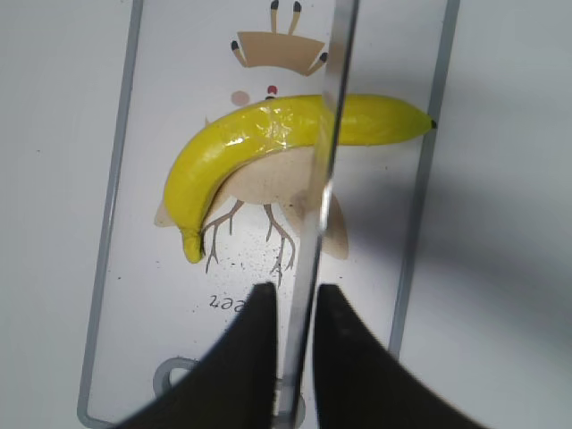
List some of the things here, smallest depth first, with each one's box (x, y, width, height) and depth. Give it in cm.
1. yellow banana: [164, 95, 271, 168]; 27.1 cm
2. white cutting board: [84, 0, 362, 425]; 32.5 cm

